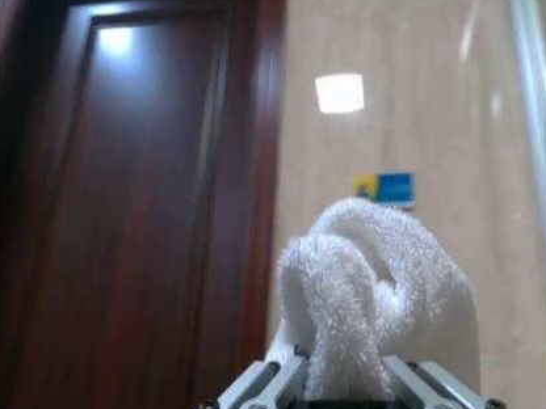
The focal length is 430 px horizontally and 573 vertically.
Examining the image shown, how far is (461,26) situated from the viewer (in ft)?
3.245

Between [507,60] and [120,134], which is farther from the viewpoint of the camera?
[120,134]

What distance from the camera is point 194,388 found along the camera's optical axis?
2.972 feet

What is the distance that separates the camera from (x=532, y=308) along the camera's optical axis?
2.454ft

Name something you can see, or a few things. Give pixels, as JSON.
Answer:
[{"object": "cloth", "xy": [369, 299]}]

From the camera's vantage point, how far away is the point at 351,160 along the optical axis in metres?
0.952

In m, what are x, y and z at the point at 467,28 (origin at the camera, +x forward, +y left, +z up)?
(0.982, -0.468, 0.317)

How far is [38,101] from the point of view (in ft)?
4.150

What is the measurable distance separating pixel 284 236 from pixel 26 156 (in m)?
0.751

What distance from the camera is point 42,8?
1343mm

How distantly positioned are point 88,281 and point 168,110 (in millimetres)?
371

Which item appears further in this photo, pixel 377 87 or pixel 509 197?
pixel 377 87

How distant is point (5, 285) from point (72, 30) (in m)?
0.582

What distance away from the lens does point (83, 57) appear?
1.283 meters

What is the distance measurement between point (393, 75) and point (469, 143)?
0.219 m

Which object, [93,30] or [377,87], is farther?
[93,30]

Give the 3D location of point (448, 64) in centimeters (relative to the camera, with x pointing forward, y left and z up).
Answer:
(96.4, -41.2, 24.6)

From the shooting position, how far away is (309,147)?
3.249 feet
